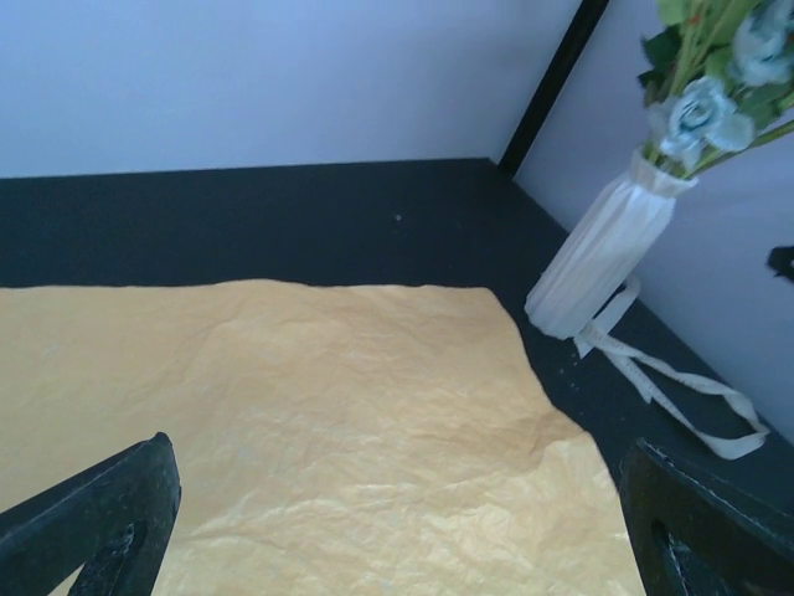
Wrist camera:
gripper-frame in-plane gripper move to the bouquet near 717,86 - Right: 25cm / up: 6cm.
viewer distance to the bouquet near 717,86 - 38cm.
